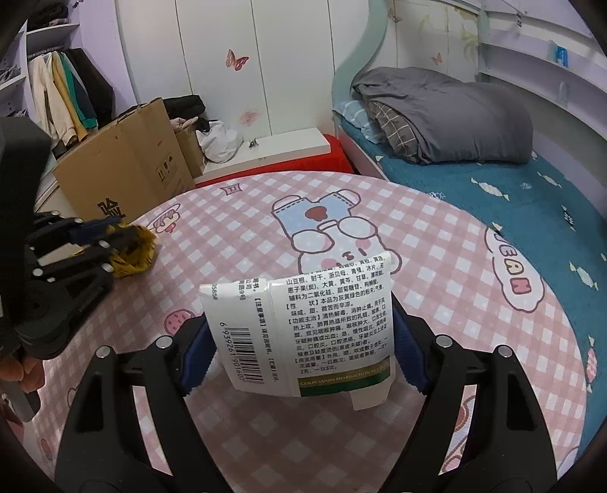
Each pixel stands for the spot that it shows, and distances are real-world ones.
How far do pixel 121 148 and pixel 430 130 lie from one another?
1018 millimetres

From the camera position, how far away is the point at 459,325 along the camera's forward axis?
0.393ft

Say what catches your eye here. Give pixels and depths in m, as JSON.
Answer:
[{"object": "white medicine box", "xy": [304, 333], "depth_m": 0.082}, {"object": "counter", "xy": [436, 266], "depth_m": 0.157}]

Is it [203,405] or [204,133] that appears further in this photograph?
[204,133]

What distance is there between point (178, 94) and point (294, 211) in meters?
1.284

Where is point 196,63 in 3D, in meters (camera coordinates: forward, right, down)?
(0.906, -0.582, -0.910)

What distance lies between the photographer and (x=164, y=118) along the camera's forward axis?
72.6 cm

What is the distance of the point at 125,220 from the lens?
0.686m

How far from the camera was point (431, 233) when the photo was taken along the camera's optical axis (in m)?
0.180

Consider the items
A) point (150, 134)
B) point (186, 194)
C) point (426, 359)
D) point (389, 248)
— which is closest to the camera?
point (426, 359)

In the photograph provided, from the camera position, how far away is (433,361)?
6.4 cm

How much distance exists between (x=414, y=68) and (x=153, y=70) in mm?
1487

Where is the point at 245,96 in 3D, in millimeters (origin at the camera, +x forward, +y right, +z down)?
(1110, -330, -754)

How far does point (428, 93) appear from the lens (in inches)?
29.01

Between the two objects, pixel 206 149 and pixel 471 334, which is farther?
pixel 206 149

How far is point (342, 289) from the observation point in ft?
0.277

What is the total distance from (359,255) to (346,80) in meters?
1.283

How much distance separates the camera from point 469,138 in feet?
2.245
